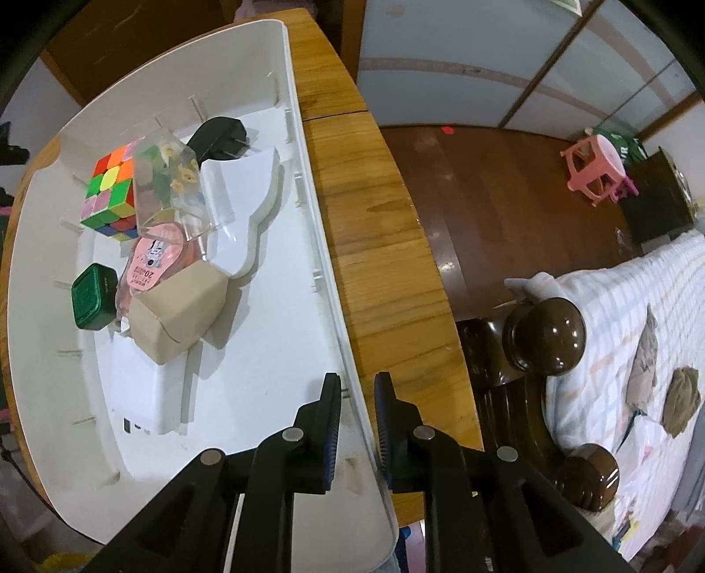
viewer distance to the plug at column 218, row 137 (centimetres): 14
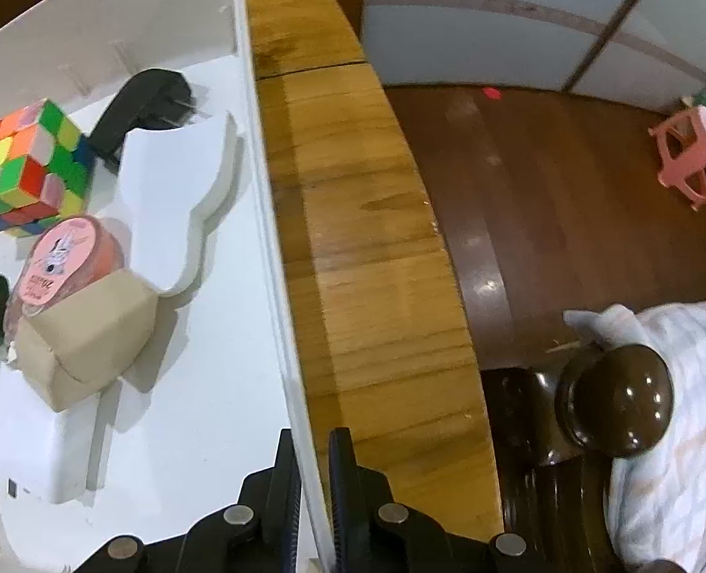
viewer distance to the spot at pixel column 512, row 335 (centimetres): 83
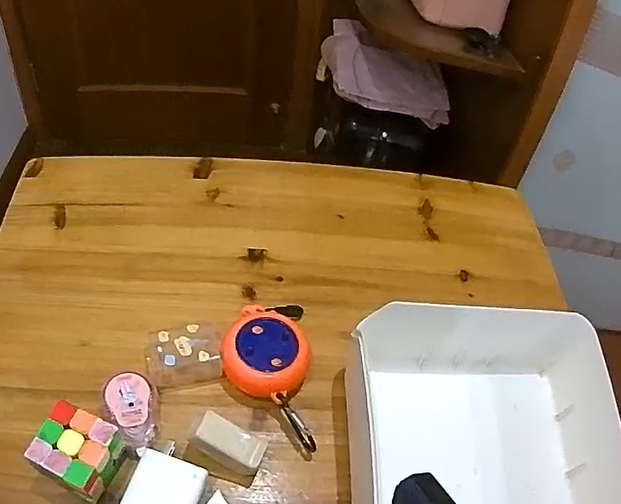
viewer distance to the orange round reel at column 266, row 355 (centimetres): 42
